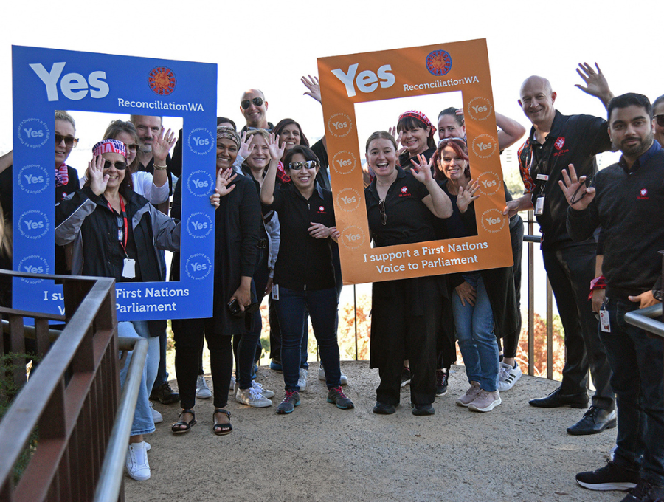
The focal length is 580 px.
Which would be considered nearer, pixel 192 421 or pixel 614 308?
pixel 614 308

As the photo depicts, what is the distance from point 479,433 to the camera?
155 inches

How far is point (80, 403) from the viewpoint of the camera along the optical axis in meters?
1.48

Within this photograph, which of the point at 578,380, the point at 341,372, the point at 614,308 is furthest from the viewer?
the point at 341,372

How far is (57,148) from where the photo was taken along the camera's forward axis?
3.47m

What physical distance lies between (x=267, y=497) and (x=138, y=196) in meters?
1.95

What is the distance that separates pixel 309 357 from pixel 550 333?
403cm

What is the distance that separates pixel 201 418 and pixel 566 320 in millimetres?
2822

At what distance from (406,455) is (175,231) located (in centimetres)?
203

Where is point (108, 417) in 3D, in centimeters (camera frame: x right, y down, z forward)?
(-81, 60, 212)

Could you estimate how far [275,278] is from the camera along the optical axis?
14.8ft

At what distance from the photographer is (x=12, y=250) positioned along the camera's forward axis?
361cm

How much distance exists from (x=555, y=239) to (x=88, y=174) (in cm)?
313

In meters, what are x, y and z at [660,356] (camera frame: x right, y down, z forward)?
(1.55, 0.50, 2.77)

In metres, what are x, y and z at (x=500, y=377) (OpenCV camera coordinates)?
(1.45, 1.09, 5.02)

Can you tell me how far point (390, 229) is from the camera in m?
4.30

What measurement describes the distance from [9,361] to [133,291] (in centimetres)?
90

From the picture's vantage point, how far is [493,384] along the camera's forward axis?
4.47 m

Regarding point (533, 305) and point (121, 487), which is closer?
point (121, 487)

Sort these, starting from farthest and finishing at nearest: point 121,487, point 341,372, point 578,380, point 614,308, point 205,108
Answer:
point 341,372
point 578,380
point 205,108
point 614,308
point 121,487

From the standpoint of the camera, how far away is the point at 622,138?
9.84 feet

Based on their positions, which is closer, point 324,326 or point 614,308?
point 614,308

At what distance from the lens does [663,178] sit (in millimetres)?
2848
